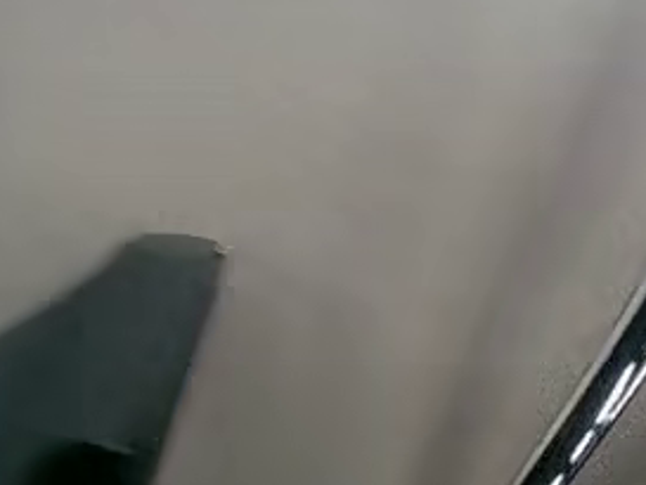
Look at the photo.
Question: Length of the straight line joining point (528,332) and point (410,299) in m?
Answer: 0.014

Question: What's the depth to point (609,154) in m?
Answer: 0.107

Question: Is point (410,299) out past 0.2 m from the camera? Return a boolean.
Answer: False

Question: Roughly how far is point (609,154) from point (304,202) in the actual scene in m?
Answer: 0.036

